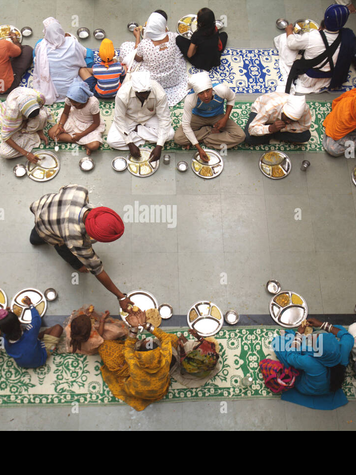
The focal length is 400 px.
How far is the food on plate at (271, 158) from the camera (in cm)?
518.0
